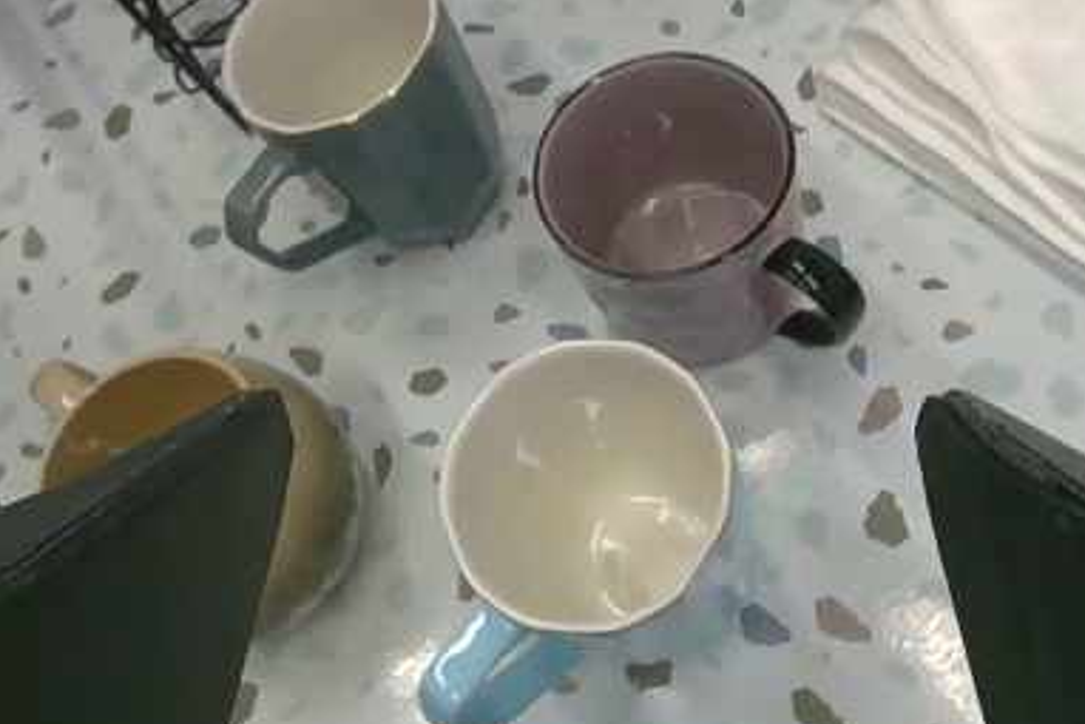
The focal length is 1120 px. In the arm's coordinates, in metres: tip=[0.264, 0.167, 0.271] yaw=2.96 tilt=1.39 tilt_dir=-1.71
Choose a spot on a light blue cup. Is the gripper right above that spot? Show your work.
Light blue cup: at (589, 464)
Where the gripper would land: (786, 707)
Gap right in the image: about -0.052 m
Gap up in the image: about 0.068 m
Image right, in the arm's axes = (cos(yaw), sin(yaw)) = (cos(2.96), sin(2.96)) = (-0.984, 0.181)
Image up, in the arm's axes = (-sin(yaw), cos(yaw)) = (-0.181, -0.984)
Move = gap right * image right + gap up * image up = -0.052 * (-0.984, 0.181) + 0.068 * (-0.181, -0.984) = (0.039, -0.076) m
Target = tip + move = (0.264, 0.167) + (0.039, -0.076) = (0.303, 0.091) m
Length of the move = sqrt(0.039^2 + (-0.076)^2) = 0.085 m
Lined up (within 0.02 m)? 0.085 >= 0.02, so no
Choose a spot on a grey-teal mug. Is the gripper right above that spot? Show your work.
Grey-teal mug: at (347, 66)
Where the gripper would land: (786, 707)
Gap right in the image: about -0.143 m
Gap up in the image: about 0.226 m
Image right, in the arm's axes = (cos(yaw), sin(yaw)) = (cos(2.96), sin(2.96)) = (-0.984, 0.181)
Image up, in the arm's axes = (-sin(yaw), cos(yaw)) = (-0.181, -0.984)
Move = gap right * image right + gap up * image up = -0.143 * (-0.984, 0.181) + 0.226 * (-0.181, -0.984) = (0.100, -0.248) m
Target = tip + move = (0.264, 0.167) + (0.100, -0.248) = (0.364, -0.081) m
Length of the move = sqrt(0.100^2 + (-0.248)^2) = 0.267 m
Lined up (within 0.02 m)? 0.267 >= 0.02, so no
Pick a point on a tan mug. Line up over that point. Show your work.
Tan mug: at (126, 407)
Where the gripper would land: (786, 707)
Gap right in the image: about -0.214 m
Gap up in the image: about 0.094 m
Image right, in the arm's axes = (cos(yaw), sin(yaw)) = (cos(2.96), sin(2.96)) = (-0.984, 0.181)
Image up, in the arm's axes = (-sin(yaw), cos(yaw)) = (-0.181, -0.984)
Move = gap right * image right + gap up * image up = -0.214 * (-0.984, 0.181) + 0.094 * (-0.181, -0.984) = (0.194, -0.131) m
Target = tip + move = (0.264, 0.167) + (0.194, -0.131) = (0.458, 0.036) m
Length of the move = sqrt(0.194^2 + (-0.131)^2) = 0.234 m
Already lined up (within 0.02 m)? 0.234 >= 0.02, so no
